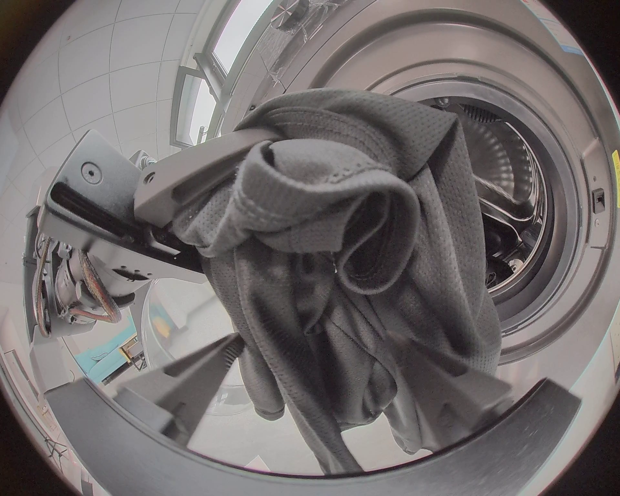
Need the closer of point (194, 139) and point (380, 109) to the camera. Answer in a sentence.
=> Pretty sure it's point (380, 109).
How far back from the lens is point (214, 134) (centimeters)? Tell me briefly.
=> Roughly 162.2 centimetres from the viewpoint.
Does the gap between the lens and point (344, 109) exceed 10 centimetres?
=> no
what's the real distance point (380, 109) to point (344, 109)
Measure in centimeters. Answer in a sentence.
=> It comes to 1.2 centimetres.
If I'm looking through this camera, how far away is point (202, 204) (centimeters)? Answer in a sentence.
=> Its depth is about 5.9 centimetres.
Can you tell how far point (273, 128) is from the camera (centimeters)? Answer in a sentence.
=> It's roughly 5.9 centimetres from the lens.
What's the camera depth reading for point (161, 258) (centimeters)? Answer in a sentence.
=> The camera is 6.4 centimetres from point (161, 258).
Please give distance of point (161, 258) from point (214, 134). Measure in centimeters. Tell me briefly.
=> Estimated: 234.8 centimetres.
